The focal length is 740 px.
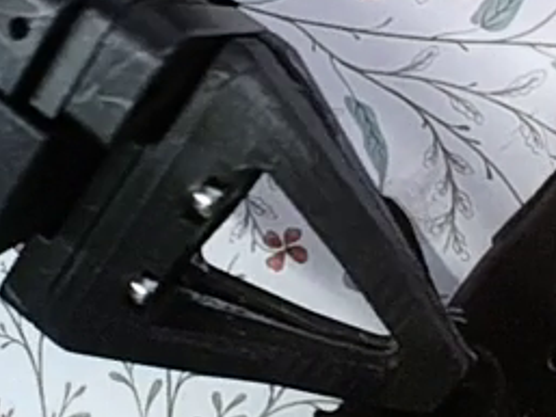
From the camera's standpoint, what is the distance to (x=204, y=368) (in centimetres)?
13.8

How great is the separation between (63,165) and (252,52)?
35 millimetres

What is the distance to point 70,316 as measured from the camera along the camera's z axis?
0.13 metres

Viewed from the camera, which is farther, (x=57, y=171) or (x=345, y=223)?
(x=345, y=223)

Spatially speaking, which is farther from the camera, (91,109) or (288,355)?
(288,355)

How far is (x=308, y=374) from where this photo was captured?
0.14 m

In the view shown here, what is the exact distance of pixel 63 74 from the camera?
0.10 metres

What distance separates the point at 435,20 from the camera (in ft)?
0.83

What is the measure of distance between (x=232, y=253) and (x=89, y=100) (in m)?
0.14

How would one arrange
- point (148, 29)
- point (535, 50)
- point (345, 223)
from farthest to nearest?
1. point (535, 50)
2. point (345, 223)
3. point (148, 29)

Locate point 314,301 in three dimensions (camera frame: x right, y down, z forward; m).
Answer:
(0.011, 0.029, 0.227)

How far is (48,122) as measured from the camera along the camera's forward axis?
3.84 inches

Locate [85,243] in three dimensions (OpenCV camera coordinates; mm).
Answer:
(-33, 6, 126)

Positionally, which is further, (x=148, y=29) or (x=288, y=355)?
(x=288, y=355)

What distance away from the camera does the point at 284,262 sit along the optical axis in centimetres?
23.2

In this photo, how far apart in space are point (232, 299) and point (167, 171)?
3.8 cm

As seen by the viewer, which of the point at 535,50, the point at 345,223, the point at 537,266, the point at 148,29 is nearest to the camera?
the point at 148,29

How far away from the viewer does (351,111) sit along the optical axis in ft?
0.81

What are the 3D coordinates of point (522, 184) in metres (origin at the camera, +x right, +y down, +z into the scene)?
(0.078, -0.006, 0.227)

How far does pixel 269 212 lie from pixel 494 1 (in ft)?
0.36

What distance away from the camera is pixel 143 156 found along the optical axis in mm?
120

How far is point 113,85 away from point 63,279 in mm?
47

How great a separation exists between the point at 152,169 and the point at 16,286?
3.6cm
